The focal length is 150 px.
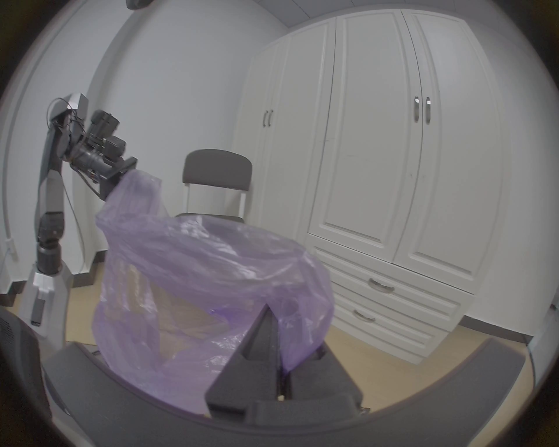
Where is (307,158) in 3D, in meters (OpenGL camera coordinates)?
(0.137, 0.315, -0.686)

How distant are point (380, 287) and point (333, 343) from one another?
0.352 meters

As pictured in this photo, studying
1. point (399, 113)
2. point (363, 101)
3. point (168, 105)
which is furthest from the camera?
point (168, 105)

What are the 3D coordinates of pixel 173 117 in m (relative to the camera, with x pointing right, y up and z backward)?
(-0.749, 0.760, -0.790)

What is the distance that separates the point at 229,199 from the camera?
3.819 feet

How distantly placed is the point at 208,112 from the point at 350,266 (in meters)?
1.357

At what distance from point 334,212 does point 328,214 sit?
3.1cm

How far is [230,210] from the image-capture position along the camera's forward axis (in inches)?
46.07

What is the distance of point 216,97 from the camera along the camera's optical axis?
34.90 inches

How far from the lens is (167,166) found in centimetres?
89.8

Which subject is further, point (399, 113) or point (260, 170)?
point (260, 170)

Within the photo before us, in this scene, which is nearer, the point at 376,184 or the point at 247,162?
the point at 376,184

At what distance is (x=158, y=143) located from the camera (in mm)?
797

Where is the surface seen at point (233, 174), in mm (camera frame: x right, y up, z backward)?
(-255, 279, -800)

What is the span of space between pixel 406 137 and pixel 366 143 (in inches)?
6.16

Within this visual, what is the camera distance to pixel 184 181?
0.728 meters

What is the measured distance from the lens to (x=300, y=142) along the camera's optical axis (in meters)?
0.696

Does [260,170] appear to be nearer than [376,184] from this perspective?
No

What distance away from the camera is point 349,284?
24.04 inches

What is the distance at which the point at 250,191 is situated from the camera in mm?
979

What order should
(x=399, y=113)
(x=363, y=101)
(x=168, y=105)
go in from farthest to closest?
(x=168, y=105)
(x=363, y=101)
(x=399, y=113)

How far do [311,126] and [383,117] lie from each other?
328 millimetres

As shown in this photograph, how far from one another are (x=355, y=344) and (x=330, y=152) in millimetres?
918
